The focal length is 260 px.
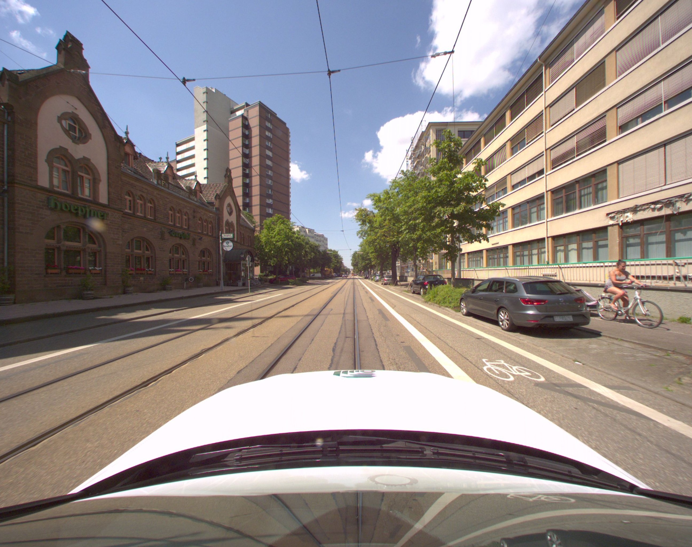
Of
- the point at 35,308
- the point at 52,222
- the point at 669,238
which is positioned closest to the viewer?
the point at 35,308

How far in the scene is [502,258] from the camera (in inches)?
1265

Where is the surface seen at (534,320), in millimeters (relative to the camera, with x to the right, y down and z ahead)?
(4424, 1139, 6220)

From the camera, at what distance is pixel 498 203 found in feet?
42.3

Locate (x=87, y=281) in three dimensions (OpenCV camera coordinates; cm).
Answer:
(-1387, 51, 1362)

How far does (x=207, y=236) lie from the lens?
26718mm

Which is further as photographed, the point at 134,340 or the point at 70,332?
the point at 70,332

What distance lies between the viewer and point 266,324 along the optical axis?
8009 millimetres

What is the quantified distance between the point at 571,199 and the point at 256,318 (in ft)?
105

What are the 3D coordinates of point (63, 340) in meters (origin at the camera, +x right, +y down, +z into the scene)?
(-7.23, 1.71, 6.51)

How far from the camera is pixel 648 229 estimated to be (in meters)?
16.2

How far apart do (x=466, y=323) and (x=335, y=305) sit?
634cm

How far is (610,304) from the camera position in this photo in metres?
7.49

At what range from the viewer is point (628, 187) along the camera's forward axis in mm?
16979

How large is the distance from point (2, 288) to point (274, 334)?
1312 cm

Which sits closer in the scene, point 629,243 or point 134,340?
point 134,340

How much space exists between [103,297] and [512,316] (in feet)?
63.6

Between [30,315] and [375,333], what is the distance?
1196cm

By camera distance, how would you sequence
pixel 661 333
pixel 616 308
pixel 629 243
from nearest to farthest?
1. pixel 661 333
2. pixel 616 308
3. pixel 629 243

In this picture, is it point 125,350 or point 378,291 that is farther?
point 378,291

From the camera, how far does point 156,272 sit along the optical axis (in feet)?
64.9

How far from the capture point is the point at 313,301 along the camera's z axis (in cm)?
1462

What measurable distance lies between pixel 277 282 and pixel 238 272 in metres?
9.20
